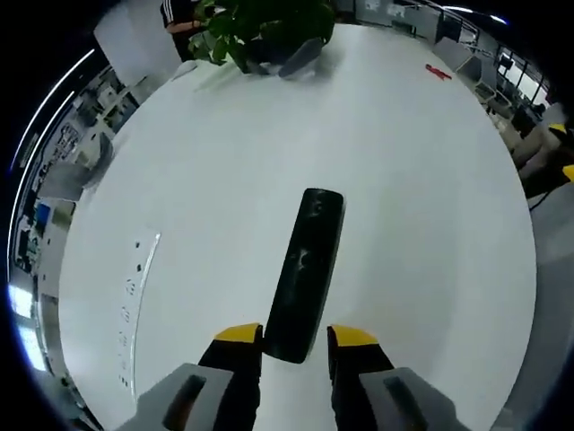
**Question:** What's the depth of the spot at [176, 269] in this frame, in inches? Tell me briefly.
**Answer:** The spot at [176, 269] is at a depth of 7.1 in.

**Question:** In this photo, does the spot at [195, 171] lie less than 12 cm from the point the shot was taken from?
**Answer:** No.

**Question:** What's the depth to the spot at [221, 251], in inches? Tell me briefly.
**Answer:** The estimated depth of the spot at [221, 251] from the camera is 7.1 in.

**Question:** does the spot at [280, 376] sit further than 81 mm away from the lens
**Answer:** Yes.

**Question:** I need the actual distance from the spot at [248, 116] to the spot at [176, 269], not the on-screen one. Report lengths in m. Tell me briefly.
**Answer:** From the spot at [248, 116] to the spot at [176, 269] it is 0.243 m.

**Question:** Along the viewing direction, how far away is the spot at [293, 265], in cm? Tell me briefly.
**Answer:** The spot at [293, 265] lies at roughly 15.9 cm from the camera.

